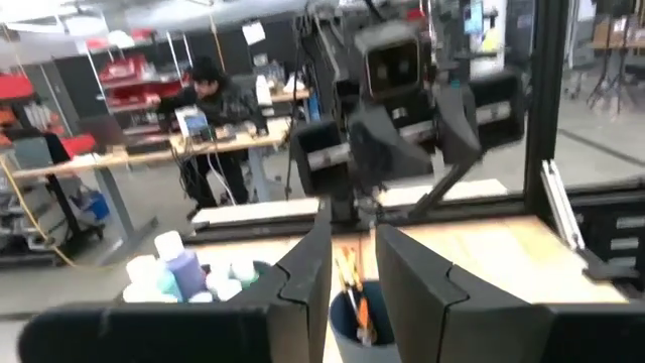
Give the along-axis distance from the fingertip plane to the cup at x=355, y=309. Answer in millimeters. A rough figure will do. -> 152 mm
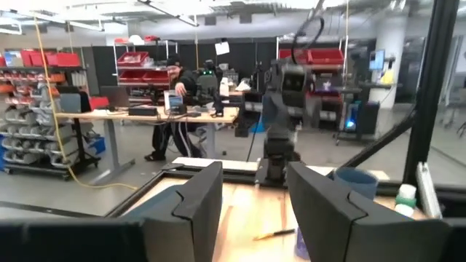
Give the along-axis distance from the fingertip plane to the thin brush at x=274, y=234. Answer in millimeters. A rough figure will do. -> 300 mm
